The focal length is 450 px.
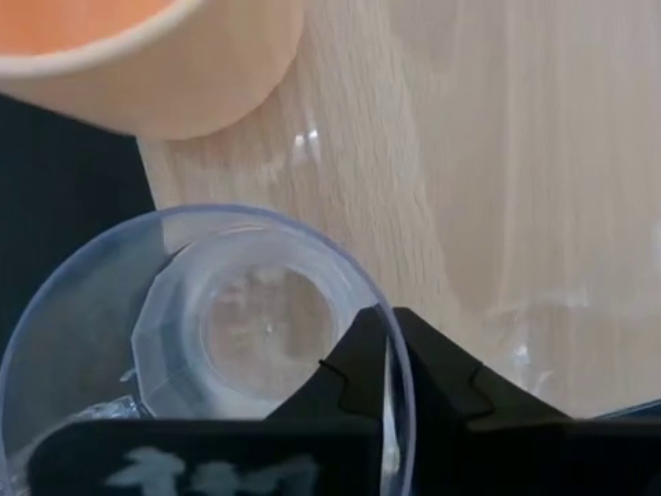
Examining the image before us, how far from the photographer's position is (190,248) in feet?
0.500

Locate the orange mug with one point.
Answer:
[106, 62]

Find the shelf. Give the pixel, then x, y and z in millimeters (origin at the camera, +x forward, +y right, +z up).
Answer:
(521, 207), at (154, 66, 14)

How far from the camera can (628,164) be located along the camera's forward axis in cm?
15.5

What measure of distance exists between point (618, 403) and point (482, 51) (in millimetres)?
136

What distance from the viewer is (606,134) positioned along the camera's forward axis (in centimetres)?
15.3

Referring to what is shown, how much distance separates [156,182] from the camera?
0.487ft

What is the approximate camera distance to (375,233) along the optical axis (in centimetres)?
15.3

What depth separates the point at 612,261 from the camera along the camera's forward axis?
0.158 m

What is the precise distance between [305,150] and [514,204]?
2.91 inches

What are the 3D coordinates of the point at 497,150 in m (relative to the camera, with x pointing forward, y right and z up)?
(0.152, 0.057, 0.033)

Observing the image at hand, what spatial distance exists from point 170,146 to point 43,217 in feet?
0.167

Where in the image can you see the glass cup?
(197,338)

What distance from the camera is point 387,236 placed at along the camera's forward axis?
15.3 cm

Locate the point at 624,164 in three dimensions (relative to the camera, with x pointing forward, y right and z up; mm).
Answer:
(155, 103, 29)

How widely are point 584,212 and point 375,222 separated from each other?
0.244 ft

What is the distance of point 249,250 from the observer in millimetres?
154
